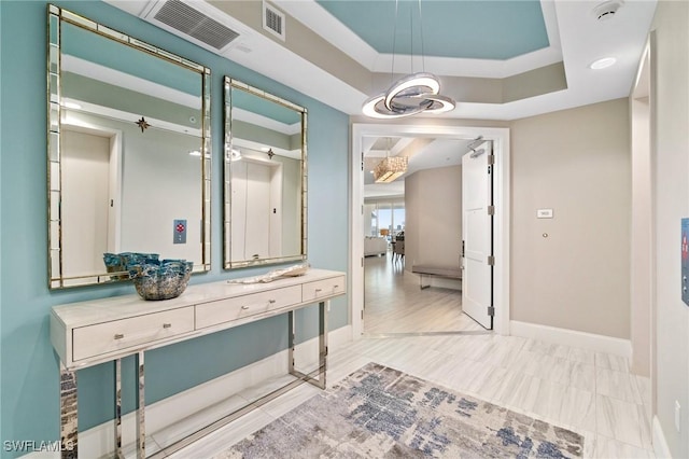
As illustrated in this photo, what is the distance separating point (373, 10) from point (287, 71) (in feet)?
2.69

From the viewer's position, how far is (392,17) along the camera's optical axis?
2.55 m

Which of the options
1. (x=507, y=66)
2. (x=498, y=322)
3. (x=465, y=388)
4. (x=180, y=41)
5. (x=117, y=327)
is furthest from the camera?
(x=498, y=322)

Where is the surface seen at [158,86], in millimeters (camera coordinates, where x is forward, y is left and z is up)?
(2045, 1217, 935)

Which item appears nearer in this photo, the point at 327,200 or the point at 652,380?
the point at 652,380

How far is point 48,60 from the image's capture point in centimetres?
160

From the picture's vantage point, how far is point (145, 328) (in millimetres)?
1547

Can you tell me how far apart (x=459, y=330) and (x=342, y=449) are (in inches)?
99.7

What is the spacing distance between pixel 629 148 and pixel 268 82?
3530 mm

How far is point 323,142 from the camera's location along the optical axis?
327 centimetres

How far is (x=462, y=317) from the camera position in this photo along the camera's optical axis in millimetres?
4473

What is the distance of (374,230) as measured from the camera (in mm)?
17016

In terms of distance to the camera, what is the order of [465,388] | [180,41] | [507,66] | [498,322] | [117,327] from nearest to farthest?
[117,327], [180,41], [465,388], [507,66], [498,322]

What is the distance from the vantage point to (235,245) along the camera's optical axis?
2.45 metres

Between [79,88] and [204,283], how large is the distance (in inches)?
53.2

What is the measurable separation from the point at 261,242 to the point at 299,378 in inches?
47.7

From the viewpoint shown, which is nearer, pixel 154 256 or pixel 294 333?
pixel 154 256

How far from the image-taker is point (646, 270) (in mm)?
2678

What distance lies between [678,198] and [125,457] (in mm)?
3143

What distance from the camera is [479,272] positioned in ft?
13.6

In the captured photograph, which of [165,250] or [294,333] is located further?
[294,333]

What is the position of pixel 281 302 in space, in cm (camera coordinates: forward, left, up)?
(221, 45, -51)

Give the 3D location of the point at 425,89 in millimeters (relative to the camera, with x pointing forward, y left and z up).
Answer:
(2109, -549, 942)
